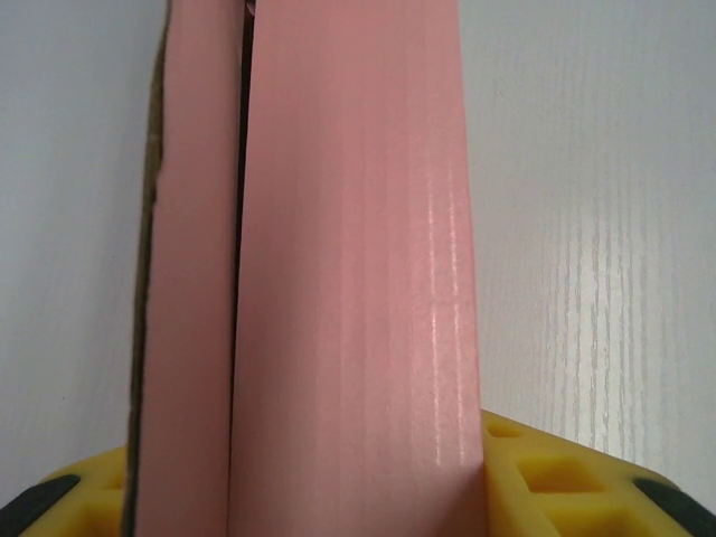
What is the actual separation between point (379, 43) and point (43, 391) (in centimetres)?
19.1

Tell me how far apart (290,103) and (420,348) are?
46 millimetres

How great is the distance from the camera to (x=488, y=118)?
0.643ft

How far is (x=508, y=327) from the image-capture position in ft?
0.57

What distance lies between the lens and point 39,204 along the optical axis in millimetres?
200

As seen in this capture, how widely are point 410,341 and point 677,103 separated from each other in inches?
8.12

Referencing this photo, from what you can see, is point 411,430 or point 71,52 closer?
point 411,430

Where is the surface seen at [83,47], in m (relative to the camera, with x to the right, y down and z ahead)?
(-0.137, -0.112, 0.220)

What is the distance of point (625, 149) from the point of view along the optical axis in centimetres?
19.1

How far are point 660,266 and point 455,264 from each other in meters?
0.15

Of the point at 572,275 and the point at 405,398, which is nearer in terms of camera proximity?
the point at 405,398

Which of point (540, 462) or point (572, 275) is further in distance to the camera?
point (572, 275)

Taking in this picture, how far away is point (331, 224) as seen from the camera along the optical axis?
0.232 feet

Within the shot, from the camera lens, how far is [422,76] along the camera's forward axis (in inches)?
3.04

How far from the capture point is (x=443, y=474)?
0.212 feet

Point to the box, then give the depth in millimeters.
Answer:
[352, 281], 69 millimeters

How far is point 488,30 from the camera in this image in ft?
0.68

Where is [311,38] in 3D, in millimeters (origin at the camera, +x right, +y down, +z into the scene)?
(-8, -41, 77)
